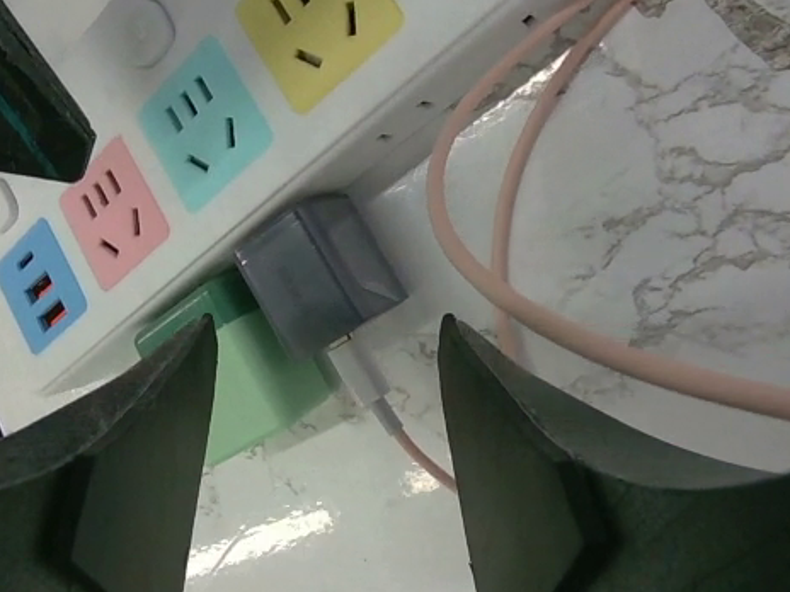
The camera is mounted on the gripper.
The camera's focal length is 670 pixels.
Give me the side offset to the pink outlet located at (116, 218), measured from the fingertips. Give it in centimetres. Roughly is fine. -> left: 6
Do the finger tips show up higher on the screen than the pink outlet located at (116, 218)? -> no
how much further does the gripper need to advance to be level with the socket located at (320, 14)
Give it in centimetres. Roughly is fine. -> 6
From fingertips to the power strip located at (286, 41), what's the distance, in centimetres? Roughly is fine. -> 7
